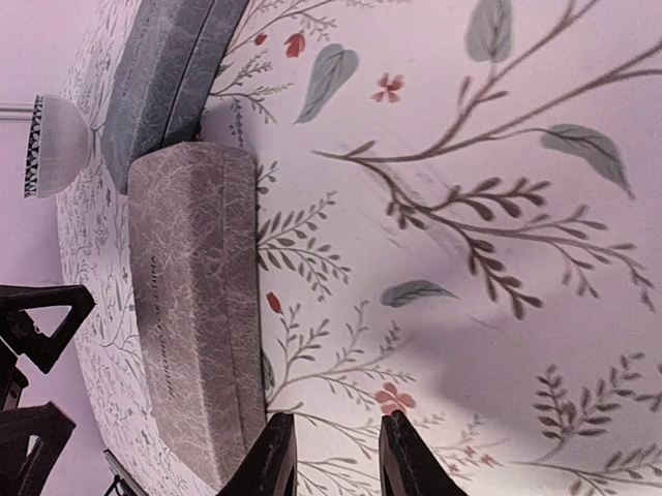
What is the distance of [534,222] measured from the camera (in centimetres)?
8.0

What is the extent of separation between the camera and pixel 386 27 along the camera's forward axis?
0.099m

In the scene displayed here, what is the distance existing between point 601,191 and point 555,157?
15 mm

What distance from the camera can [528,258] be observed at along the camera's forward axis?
82 millimetres

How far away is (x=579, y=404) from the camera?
73 millimetres

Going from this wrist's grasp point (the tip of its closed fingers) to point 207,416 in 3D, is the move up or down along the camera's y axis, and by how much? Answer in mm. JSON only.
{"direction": "down", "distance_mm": 18}

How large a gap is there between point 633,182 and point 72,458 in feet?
2.885

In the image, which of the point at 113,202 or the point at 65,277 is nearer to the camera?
the point at 113,202

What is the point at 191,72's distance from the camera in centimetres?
14.6

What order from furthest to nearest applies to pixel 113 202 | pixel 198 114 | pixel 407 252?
pixel 113 202 → pixel 198 114 → pixel 407 252

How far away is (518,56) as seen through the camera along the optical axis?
0.076 meters

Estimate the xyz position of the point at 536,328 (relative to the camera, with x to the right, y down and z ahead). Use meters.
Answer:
(0.054, 0.022, 0.081)

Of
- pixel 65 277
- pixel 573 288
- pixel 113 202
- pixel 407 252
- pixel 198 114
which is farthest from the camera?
pixel 65 277

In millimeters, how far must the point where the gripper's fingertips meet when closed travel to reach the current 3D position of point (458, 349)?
42

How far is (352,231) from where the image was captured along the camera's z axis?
11.6 centimetres

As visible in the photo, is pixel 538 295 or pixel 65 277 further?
pixel 65 277

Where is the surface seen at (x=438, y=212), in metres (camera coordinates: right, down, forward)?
(0.030, -0.010, 0.096)

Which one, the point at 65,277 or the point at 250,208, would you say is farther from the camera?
the point at 65,277

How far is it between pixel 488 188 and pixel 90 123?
1.396 ft

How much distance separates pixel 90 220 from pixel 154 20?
0.289 metres

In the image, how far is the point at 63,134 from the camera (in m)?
0.278

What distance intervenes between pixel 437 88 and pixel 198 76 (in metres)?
0.117

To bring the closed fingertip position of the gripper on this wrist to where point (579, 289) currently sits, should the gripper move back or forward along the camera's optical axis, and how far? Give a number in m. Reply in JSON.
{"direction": "back", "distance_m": 0.020}

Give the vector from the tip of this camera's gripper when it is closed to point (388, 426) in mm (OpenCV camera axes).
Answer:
(13, -5, -9)

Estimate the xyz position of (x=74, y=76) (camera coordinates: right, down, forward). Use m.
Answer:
(-0.421, -0.276, 0.422)

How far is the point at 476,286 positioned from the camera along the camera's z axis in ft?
0.299

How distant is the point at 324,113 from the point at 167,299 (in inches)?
3.78
